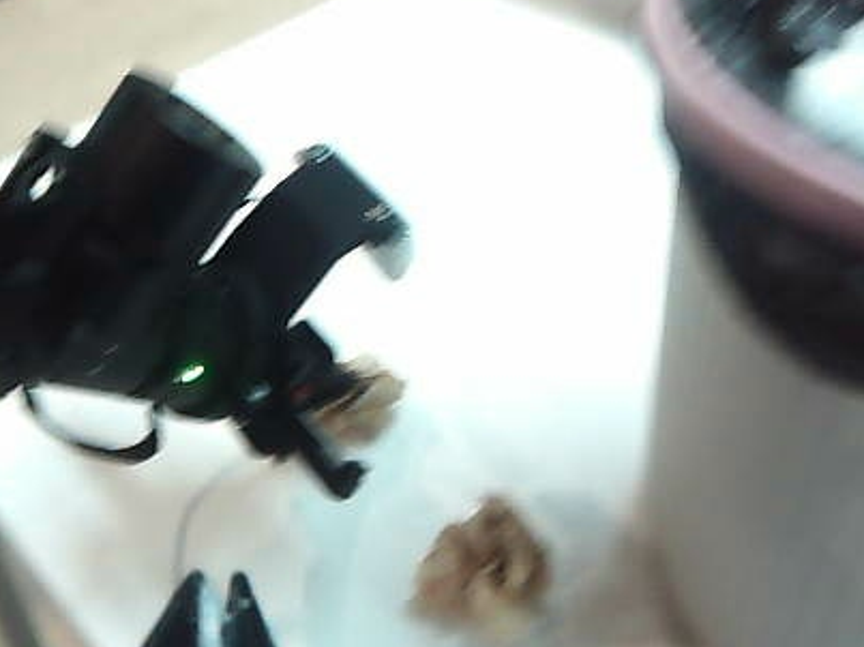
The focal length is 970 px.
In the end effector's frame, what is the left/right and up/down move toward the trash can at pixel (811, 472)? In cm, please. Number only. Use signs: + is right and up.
[16.1, -14.4]
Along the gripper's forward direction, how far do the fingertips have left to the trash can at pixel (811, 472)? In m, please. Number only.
0.152
